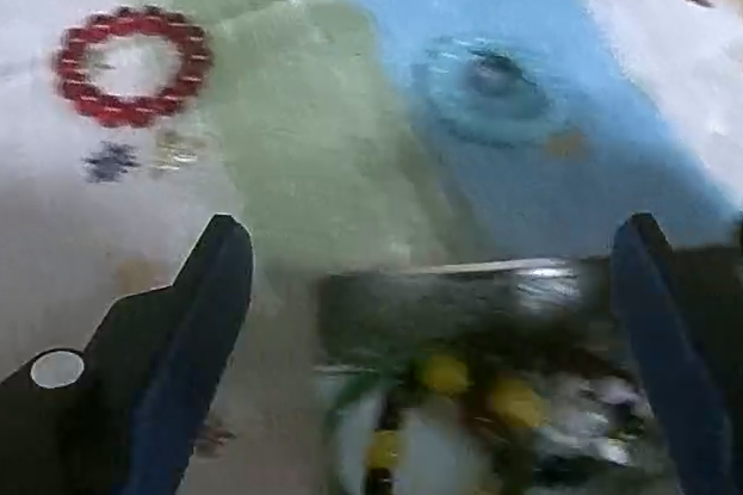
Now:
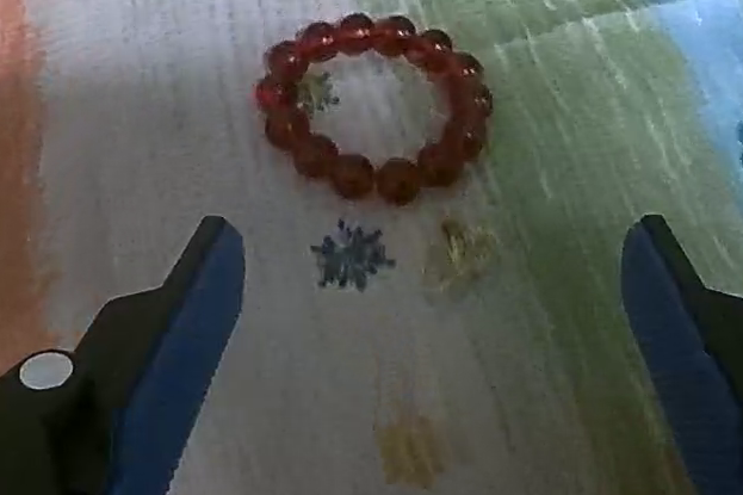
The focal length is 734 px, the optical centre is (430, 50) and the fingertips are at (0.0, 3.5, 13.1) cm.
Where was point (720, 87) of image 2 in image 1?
[400, 38]
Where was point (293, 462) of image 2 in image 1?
[59, 293]
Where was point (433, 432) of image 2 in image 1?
[150, 268]
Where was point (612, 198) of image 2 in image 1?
[298, 116]
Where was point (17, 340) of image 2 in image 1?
out of view
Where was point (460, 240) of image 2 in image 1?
[179, 146]
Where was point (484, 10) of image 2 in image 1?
out of view
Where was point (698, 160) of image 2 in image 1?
[373, 89]
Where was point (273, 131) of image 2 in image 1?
[62, 86]
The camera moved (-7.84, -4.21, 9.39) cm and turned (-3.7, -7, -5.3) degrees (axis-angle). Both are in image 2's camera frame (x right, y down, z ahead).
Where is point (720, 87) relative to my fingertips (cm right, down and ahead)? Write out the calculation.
In image 1: (400, 38)
Lens distortion: too large to triangulate
Depth by eye ≈ 26.0 cm
Right of the camera ≈ 10.9 cm
Down from the camera ≈ 1.4 cm
From the fingertips = (right, down, depth) - fingertips = (10.9, 1.4, 26.0) - (0.0, 3.5, 13.1) = (10.9, -2.1, 12.9) cm
Between the fingers? no
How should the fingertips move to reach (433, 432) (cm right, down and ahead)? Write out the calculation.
In image 1: (150, 268)
Lens distortion: large, but it has little effect on this depth
Corrected for the turn = (150, 268) rotated by (3.7, 7, 5.3) degrees = (236, 189)
Parallax in y = 189 - 432 = -243 px
Pixels from centre = 189 - 50 = 139 px
Depth = (focal length · move down - pixels from centre · move ahead) / parallax = (734 · (-4.21) - 139 · 9.39) / (-243) = (-3090.14 - 1305.21) / (-243) = -4395.35 / (-243) = 18.1 cm
Right of the camera ≈ 0.1 cm
Down from the camera ≈ 10.4 cm
From the fingertips = (right, down, depth) - fingertips = (0.1, 10.4, 18.1) - (0.0, 3.5, 13.1) = (0.1, 6.9, 5.0) cm
Between the fingers? no
